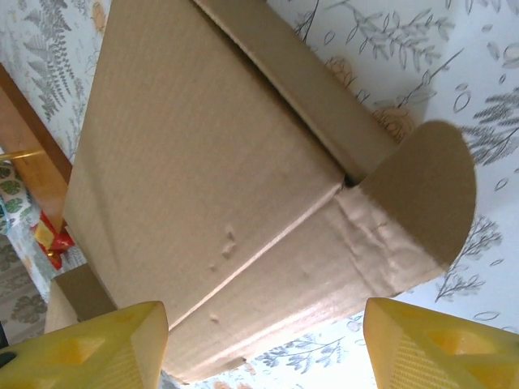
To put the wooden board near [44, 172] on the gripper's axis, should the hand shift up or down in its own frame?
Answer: It's down.
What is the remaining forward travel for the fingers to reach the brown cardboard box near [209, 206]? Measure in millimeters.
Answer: Approximately 83 mm.
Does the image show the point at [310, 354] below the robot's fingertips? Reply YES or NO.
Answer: YES.
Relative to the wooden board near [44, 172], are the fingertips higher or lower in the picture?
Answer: In the picture, the fingertips appear lower than the wooden board near [44, 172].
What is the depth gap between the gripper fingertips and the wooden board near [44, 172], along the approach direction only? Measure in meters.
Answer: The wooden board near [44, 172]: 0.31 m.
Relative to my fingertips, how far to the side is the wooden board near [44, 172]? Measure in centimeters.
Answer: 28 cm to the left or so.
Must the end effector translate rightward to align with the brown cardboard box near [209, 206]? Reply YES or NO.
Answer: NO
